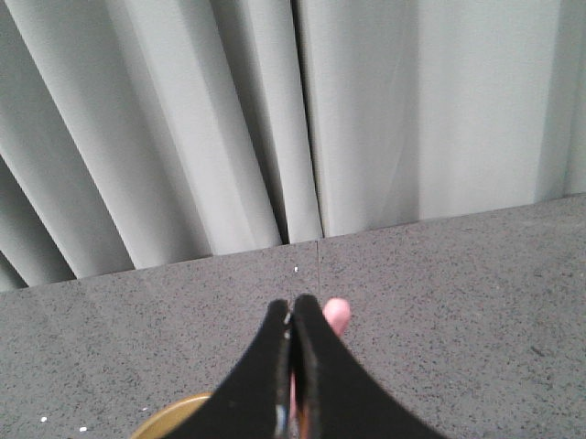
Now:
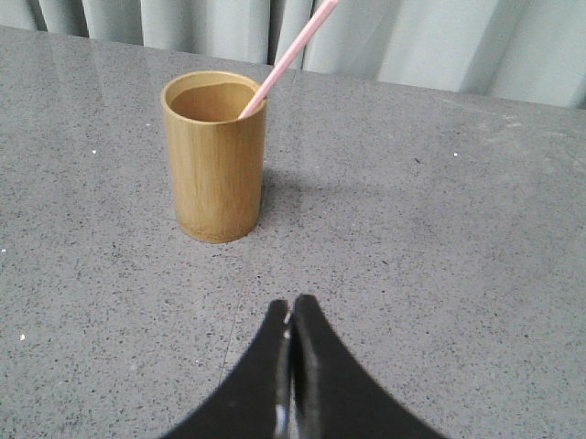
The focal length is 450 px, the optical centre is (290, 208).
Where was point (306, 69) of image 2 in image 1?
[329, 235]
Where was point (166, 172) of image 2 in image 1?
out of view
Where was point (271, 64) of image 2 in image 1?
[286, 243]
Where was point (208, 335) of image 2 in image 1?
out of view
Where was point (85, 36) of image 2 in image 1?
[71, 278]
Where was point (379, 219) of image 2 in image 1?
out of view
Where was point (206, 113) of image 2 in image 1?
out of view
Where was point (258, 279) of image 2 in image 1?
out of view
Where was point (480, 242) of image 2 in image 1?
out of view
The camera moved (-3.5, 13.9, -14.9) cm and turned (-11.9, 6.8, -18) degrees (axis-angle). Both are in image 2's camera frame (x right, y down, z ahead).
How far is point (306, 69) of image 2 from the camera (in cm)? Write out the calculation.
Same point in image 1: (329, 235)
Lens distortion: small
Corrected for the turn = (329, 235) rotated by (11.9, -6.8, 18) degrees = (281, 145)
Disparity in y = 145 − 69 = 76 px
Pixels from centre = 145 − 208 = -63 px
Depth = (focal length × move down − pixels from centre × move ahead) ÷ disparity = (450 × 13.9 − (-63) × (-14.9)) ÷ 76 = (6255 − 938.7) ÷ 76 = 5316.3 ÷ 76 = 70.0 cm
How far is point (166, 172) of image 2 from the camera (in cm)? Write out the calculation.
Same point in image 1: out of view, so can't triangulate
Depth ≈ 47.7 cm
